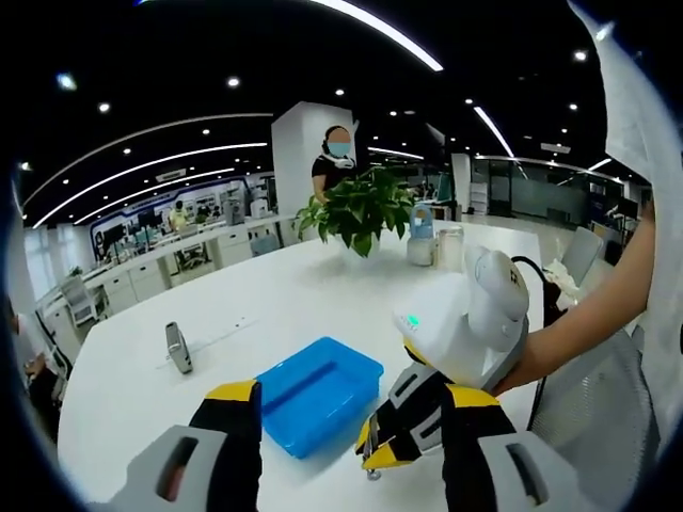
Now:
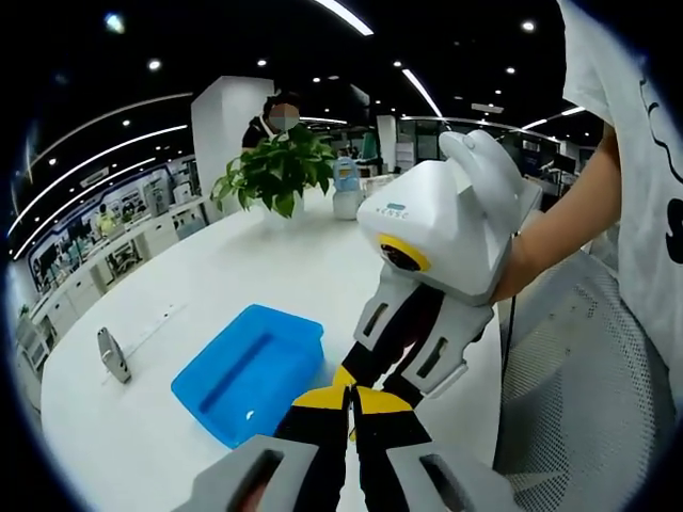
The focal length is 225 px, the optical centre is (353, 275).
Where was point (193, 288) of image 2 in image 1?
[267, 307]
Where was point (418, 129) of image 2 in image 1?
[492, 170]
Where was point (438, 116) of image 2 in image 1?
[510, 156]
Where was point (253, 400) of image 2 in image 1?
[310, 415]
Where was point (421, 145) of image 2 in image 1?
[494, 186]
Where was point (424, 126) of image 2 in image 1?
[497, 166]
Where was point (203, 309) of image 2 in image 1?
[274, 329]
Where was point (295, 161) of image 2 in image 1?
[374, 205]
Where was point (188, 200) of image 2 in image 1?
[264, 215]
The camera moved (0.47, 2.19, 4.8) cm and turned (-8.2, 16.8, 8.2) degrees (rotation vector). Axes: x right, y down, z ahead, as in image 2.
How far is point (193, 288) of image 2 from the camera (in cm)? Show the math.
Match in image 1: (267, 307)
Lens distortion: too large to triangulate
Estimated depth ~ 44.4 cm
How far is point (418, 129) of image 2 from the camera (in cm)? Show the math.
Match in image 1: (492, 170)
Lens distortion: too large to triangulate
Estimated depth ~ 487.0 cm
